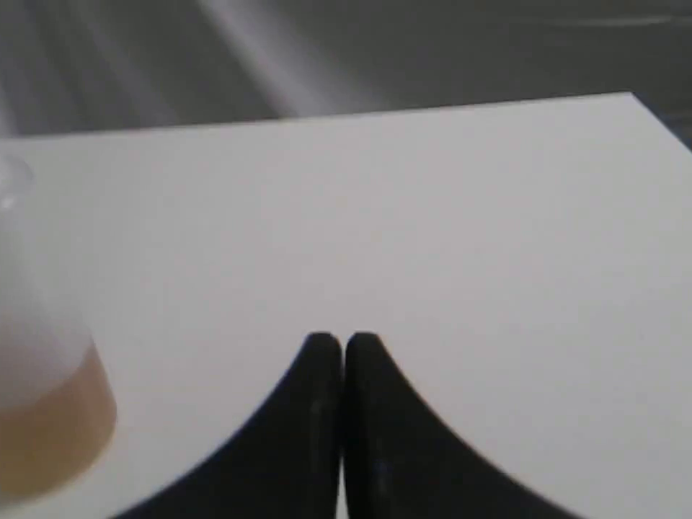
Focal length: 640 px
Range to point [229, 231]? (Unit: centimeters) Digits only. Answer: 53.7
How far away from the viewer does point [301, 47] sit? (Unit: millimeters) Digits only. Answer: 990
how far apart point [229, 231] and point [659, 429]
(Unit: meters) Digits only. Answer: 0.343
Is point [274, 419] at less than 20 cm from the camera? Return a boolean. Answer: true
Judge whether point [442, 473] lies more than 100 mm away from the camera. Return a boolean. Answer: false
